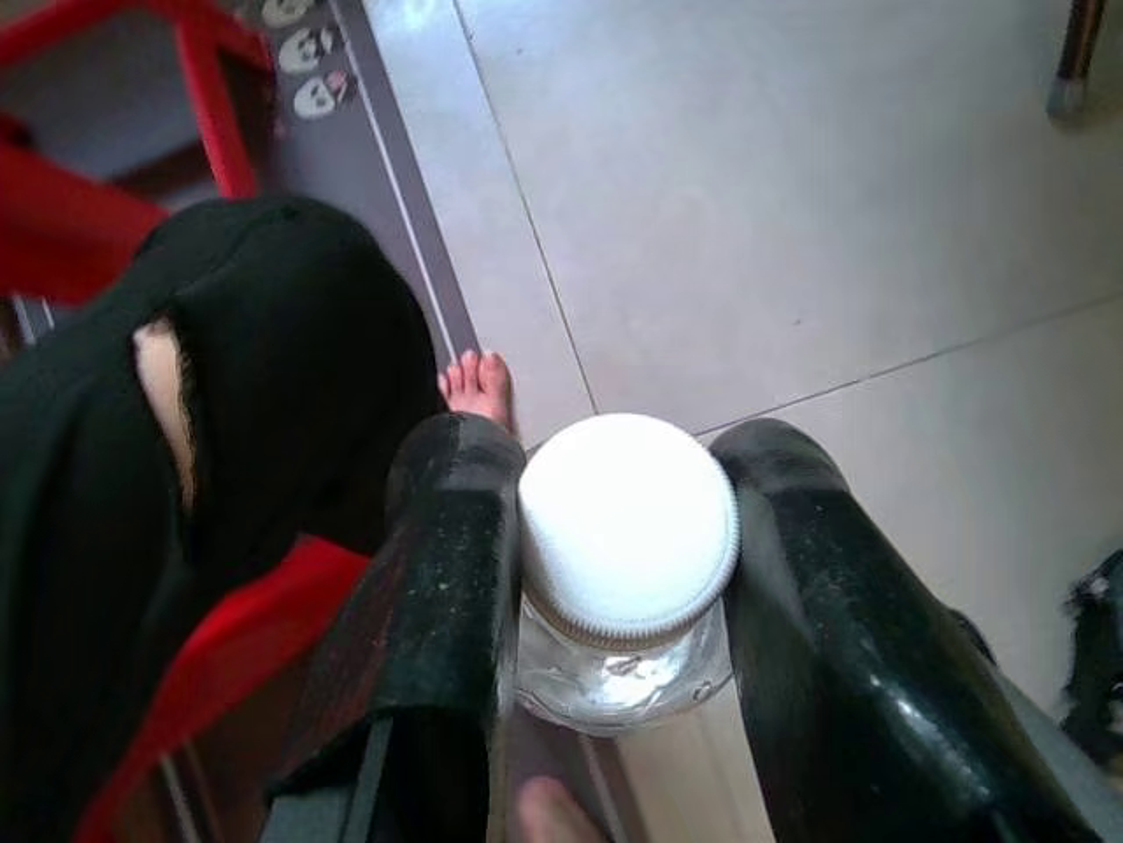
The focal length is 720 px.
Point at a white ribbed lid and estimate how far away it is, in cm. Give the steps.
Location: (625, 501)
Endpoints: (622, 415), (637, 643)
Span in pixels = √((637 - 622)² + (643 - 415)²) = 228 px
Real span ≈ 2.7 cm
Depth = focal length × real span / span in pixels = 720 × 2.7 / 228 = 8.5 cm
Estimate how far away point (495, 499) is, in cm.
7.5
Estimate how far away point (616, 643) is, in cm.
8.0
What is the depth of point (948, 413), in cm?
64.0
